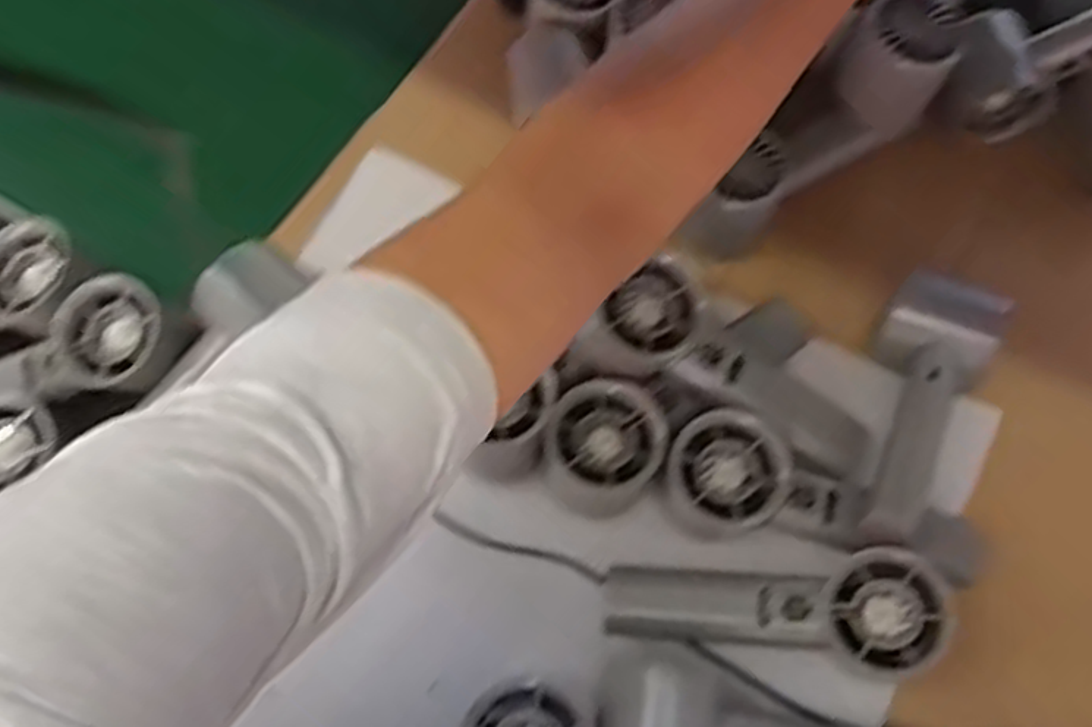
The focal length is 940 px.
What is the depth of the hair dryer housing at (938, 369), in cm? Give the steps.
Edges: (971, 284), (863, 533)
Actual span ≈ 13.7 cm
Span in pixels = √((971 - 863)² + (533 - 284)²) = 271 px
Distance from the camera = focal length · actual span / span in pixels = 940 · 13.7 / 271 = 47.5 cm
